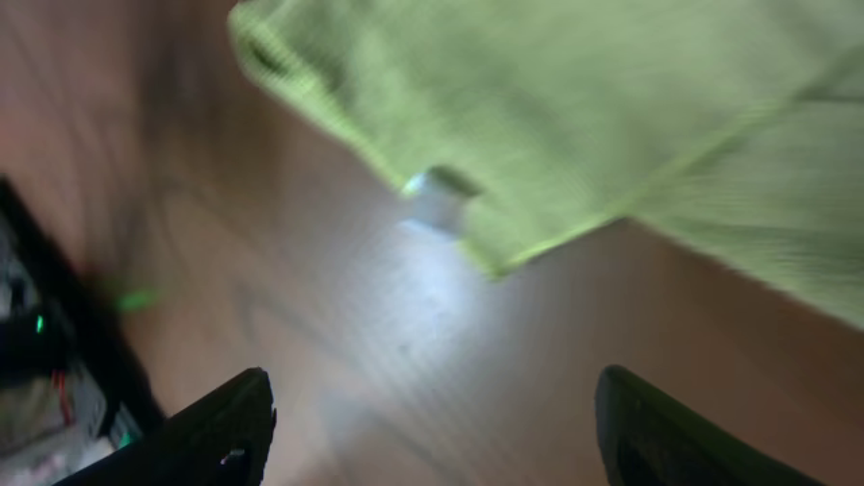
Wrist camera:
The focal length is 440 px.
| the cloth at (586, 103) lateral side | right |
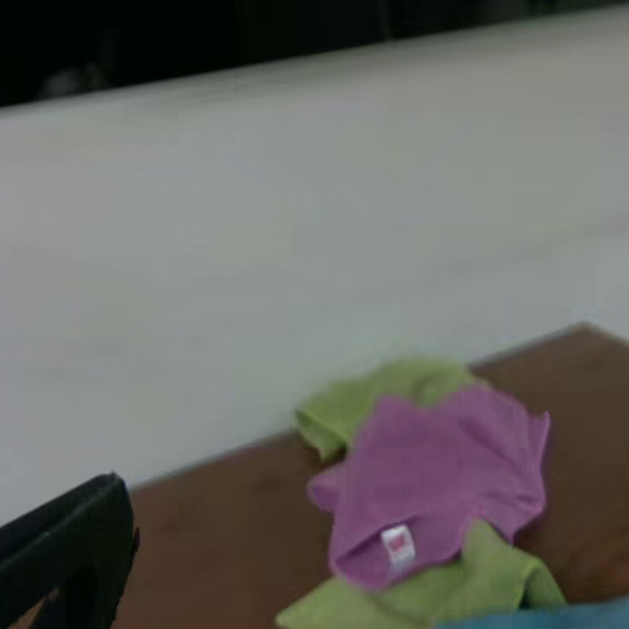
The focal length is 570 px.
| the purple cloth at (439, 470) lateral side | right |
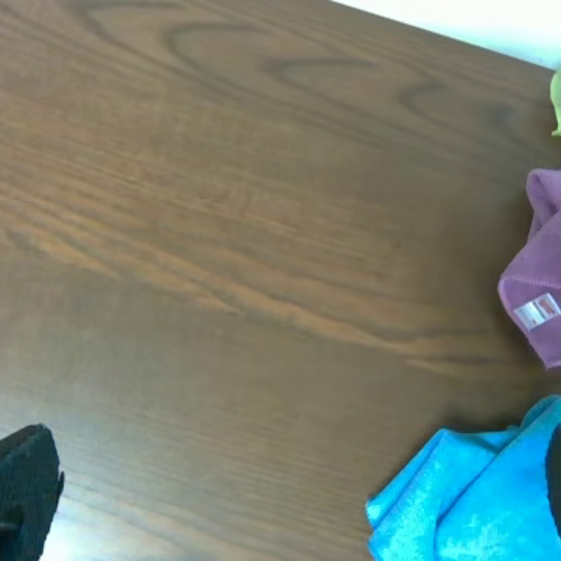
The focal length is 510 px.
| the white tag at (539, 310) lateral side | right |
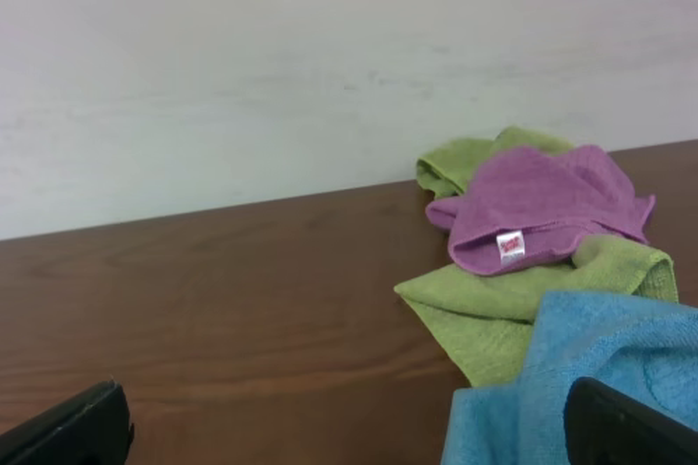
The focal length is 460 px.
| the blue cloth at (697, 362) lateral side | right |
